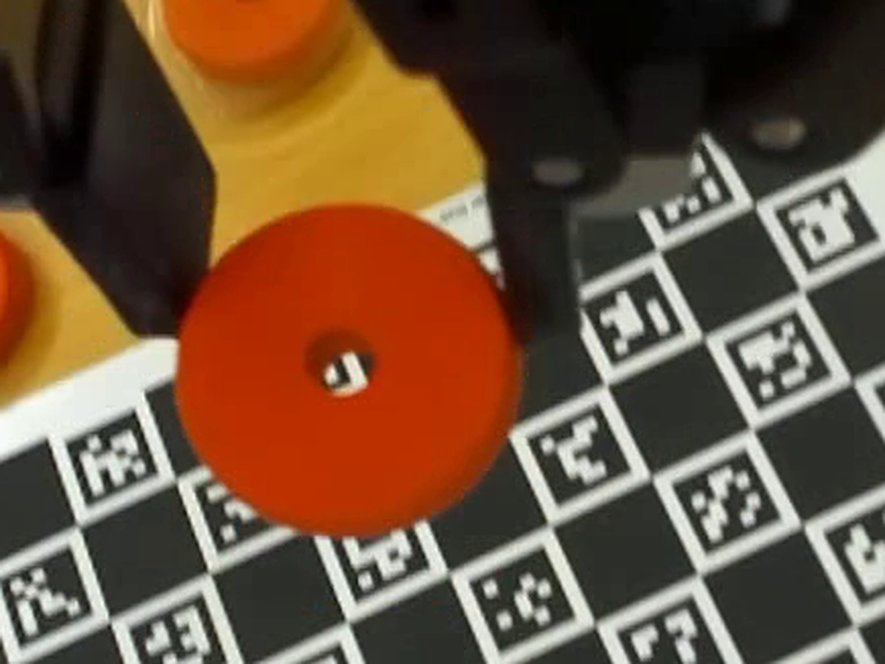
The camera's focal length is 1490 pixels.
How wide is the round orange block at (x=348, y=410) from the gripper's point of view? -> 1.4 inches
